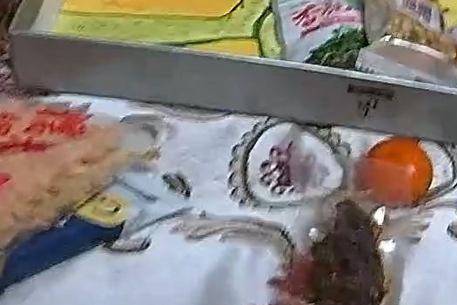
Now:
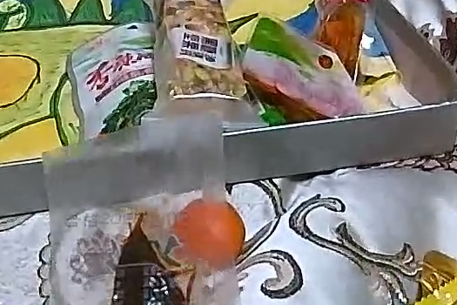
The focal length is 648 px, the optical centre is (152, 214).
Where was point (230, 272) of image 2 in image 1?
[412, 210]
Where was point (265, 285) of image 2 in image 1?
[452, 226]
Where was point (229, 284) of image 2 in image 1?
[412, 219]
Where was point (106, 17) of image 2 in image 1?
out of view
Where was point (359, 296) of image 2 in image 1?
out of view
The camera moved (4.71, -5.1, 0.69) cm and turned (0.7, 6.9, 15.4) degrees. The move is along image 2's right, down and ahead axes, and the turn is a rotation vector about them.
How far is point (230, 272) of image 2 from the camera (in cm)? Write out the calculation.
Same point in image 1: (412, 210)
Lens distortion: too large to triangulate
Depth by eye ≈ 27.9 cm
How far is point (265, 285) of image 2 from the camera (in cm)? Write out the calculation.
Same point in image 1: (452, 226)
Lens distortion: too large to triangulate
Depth by eye ≈ 25.9 cm
